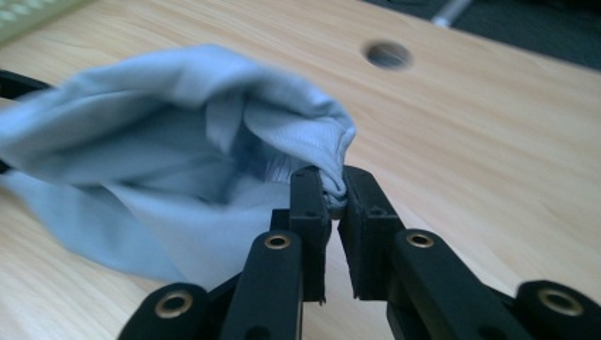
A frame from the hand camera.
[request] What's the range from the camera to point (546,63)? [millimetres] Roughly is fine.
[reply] Close to 315 millimetres.
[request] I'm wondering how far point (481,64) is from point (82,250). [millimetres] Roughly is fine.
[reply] Approximately 382 millimetres.
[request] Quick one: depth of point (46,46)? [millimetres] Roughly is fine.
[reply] I'd estimate 334 millimetres.
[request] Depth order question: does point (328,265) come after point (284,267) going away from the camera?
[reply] Yep.
